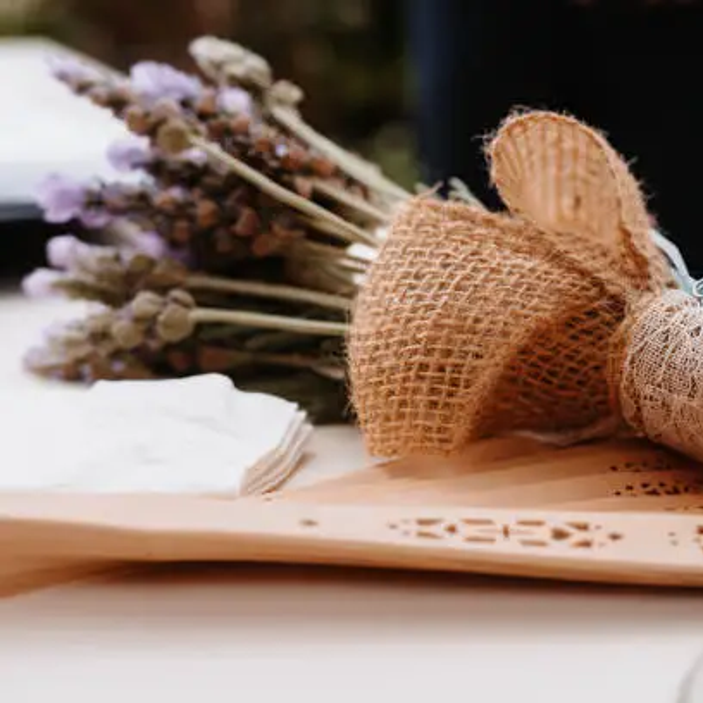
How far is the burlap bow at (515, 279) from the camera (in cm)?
61.1
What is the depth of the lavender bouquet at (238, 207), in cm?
72.4
